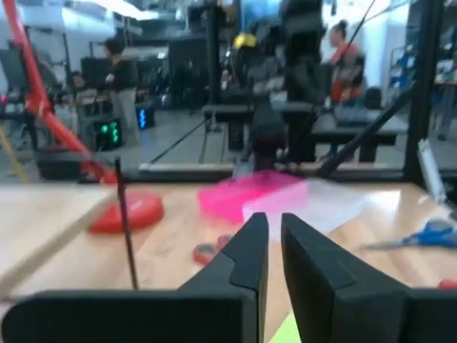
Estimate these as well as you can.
Query: Could you estimate how far the red scissors seen at <208, 249> is from the camera, in centimetres?
Result: 47.2 centimeters.
Query: how far should the hand go to the side and up or down to be in front of the red scissors seen at <208, 249>
(Unit: centimetres)
Result: Left 7.1 centimeters, down 21.3 centimeters.
